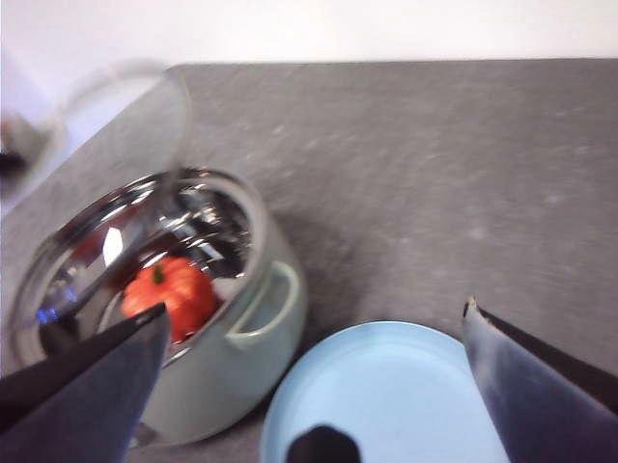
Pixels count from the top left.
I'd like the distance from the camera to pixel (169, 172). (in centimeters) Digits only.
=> 44.5
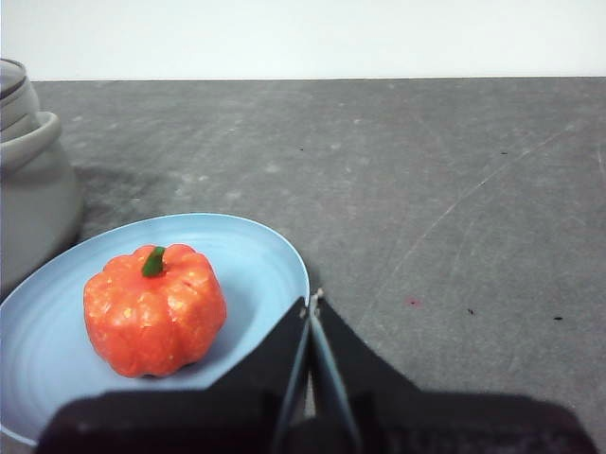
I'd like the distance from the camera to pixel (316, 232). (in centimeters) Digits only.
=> 37.1
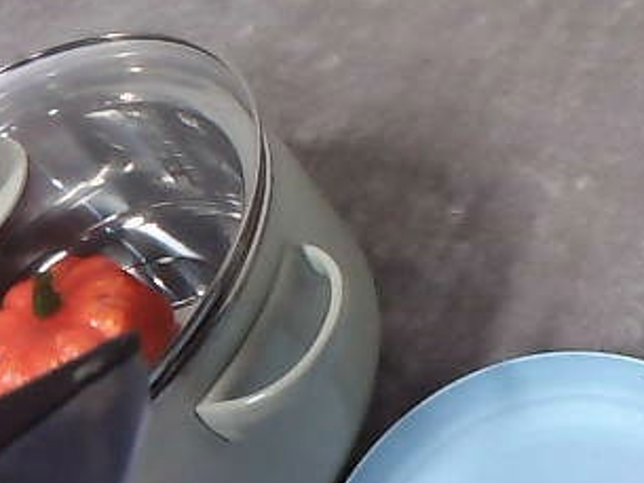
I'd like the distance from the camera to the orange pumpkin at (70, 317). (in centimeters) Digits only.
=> 41.0
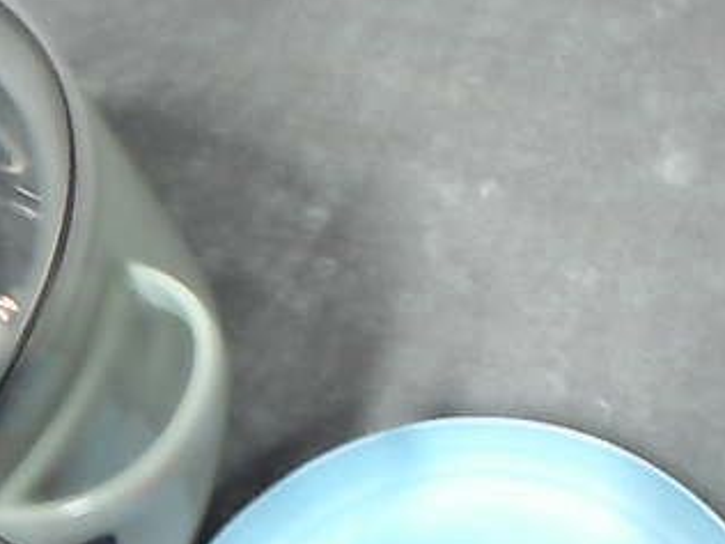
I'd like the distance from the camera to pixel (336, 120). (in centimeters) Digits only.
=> 45.3
